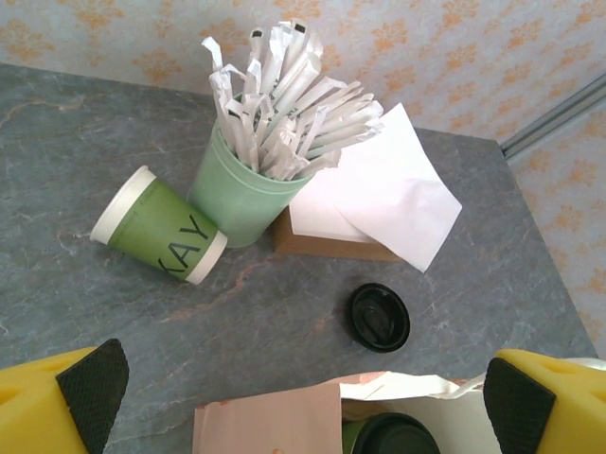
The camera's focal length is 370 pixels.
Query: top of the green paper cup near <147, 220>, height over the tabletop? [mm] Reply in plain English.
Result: It reaches 84 mm.
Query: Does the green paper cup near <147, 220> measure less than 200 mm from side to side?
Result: yes
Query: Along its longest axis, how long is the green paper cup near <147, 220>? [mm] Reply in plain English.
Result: Roughly 111 mm at its longest.
